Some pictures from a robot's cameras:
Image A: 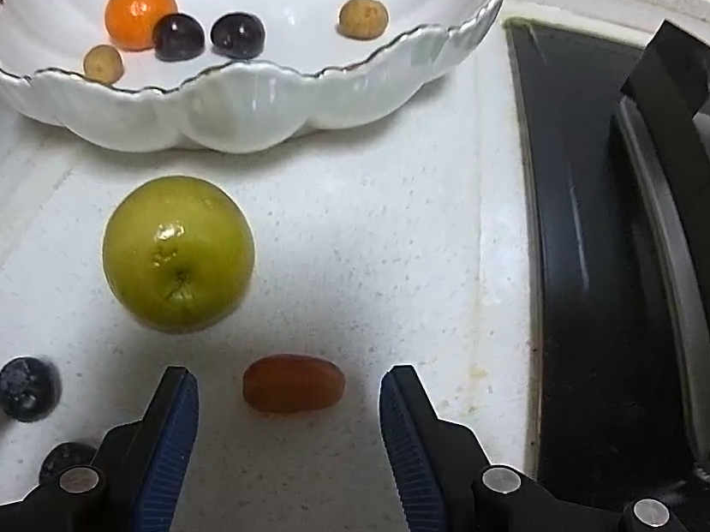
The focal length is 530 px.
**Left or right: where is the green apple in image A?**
left

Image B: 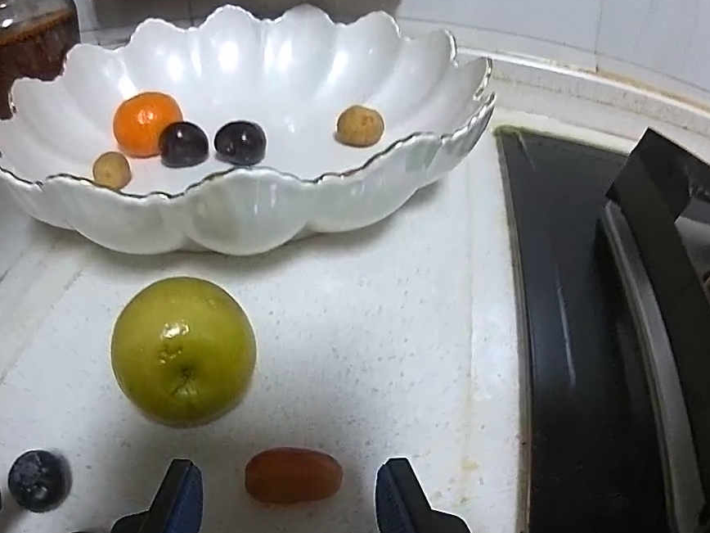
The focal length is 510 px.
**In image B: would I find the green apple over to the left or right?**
left

